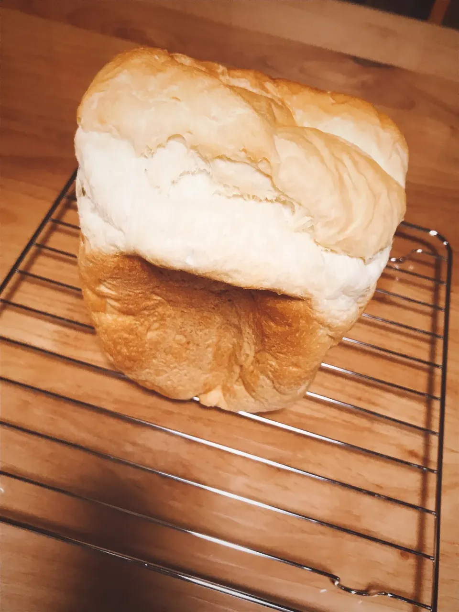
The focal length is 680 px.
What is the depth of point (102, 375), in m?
0.454
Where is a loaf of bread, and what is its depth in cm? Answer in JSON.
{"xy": [229, 224], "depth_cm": 32.0}
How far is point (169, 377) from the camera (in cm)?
42.8
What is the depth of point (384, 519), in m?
0.428
